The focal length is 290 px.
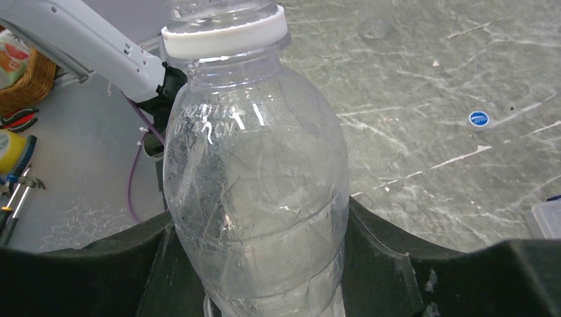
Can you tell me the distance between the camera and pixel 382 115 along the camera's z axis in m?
0.508

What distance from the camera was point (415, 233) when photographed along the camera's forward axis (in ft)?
1.395

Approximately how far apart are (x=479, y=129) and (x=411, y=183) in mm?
143

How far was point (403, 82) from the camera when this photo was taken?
0.524m

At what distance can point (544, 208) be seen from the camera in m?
0.368

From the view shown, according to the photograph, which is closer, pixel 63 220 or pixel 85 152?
pixel 63 220

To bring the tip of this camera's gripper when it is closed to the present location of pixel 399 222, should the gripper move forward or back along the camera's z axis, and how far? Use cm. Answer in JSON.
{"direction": "forward", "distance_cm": 28.6}

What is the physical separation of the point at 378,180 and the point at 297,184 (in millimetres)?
414

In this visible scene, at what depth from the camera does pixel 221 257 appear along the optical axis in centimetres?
8.1

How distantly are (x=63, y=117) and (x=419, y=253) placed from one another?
82.9 cm

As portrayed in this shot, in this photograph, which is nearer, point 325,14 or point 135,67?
point 135,67

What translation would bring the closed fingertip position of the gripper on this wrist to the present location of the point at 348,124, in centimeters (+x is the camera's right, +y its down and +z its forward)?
(11.8, -7.7, 36.6)

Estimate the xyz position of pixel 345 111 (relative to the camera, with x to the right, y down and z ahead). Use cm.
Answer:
(11.0, -8.3, 52.5)

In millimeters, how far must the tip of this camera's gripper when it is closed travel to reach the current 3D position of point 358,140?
378

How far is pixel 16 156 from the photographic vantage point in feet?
2.029

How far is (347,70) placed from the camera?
55.9cm

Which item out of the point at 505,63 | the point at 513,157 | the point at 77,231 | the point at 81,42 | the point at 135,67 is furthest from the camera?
the point at 77,231

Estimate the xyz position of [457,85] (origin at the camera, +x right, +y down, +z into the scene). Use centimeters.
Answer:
(30.2, -12.6, 50.1)

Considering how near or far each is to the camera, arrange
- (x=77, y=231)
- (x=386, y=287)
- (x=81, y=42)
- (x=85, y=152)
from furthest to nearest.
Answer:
1. (x=85, y=152)
2. (x=77, y=231)
3. (x=81, y=42)
4. (x=386, y=287)

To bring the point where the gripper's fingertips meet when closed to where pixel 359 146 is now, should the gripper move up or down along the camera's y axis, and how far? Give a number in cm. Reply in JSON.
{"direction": "up", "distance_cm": 3.6}

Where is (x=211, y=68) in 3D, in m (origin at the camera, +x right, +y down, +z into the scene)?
(-0.018, -0.022, 0.071)

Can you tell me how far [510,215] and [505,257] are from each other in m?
0.480

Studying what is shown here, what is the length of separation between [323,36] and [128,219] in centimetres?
53.0

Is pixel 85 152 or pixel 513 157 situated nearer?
pixel 513 157

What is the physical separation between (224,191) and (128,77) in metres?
0.401

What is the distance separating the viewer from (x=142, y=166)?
0.569 metres

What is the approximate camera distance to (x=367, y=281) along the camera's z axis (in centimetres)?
8.5
